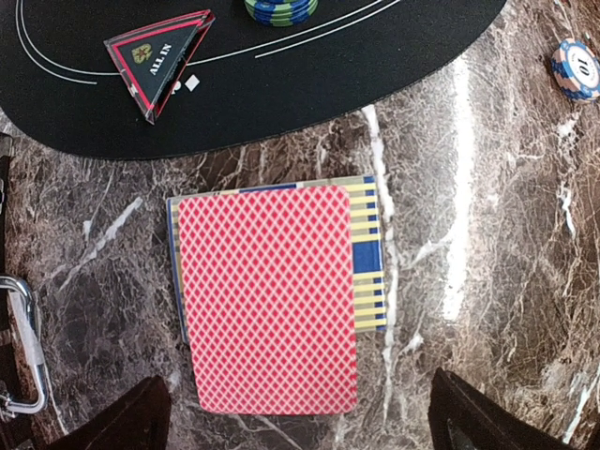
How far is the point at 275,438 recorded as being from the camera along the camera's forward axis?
150 millimetres

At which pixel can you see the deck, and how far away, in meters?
(267,300), 0.115 meters

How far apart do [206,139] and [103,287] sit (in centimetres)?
10.1

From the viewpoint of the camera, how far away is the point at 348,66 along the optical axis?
14.4 centimetres

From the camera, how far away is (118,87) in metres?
0.155

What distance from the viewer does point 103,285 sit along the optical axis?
15.8 cm

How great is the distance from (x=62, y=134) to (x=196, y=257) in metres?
0.134

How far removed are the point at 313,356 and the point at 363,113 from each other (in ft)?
0.363

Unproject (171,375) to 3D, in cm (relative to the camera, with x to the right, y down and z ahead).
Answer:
(-6.6, 8.2, 15.5)

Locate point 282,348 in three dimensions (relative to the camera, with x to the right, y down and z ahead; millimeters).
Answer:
(-3, 46, 115)

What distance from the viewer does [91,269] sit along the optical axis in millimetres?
159

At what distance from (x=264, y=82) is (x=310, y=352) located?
12.4 centimetres

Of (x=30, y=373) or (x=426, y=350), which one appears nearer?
(x=426, y=350)

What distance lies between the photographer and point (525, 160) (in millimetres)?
138

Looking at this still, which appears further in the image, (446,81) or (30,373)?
(30,373)

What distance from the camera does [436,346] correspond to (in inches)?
5.62

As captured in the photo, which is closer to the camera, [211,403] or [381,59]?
[211,403]

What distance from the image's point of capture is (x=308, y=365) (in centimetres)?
11.4
